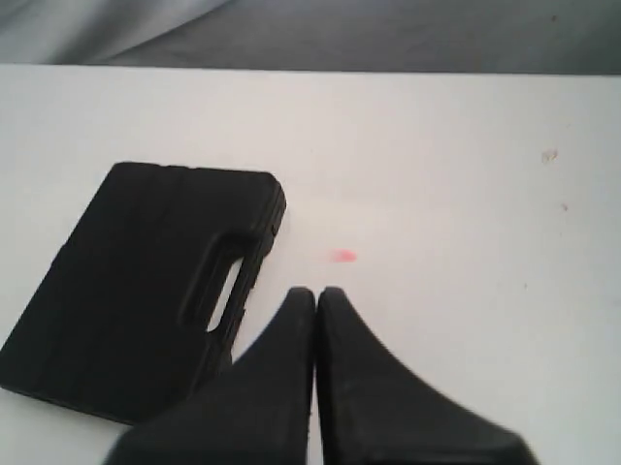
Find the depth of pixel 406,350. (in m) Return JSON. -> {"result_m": 0.448}
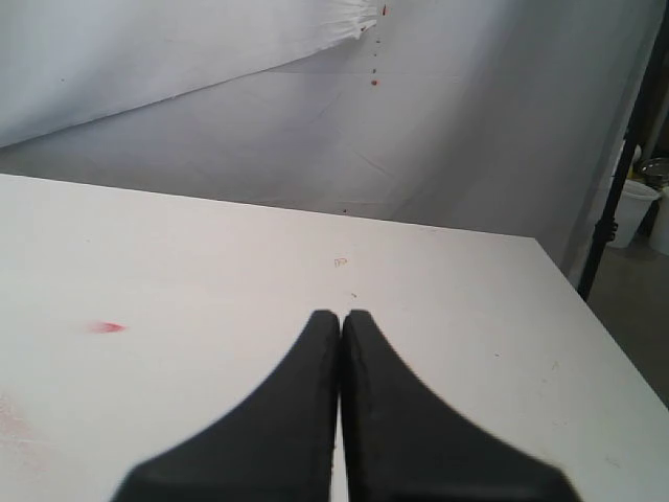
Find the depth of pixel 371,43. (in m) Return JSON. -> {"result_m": 0.897}
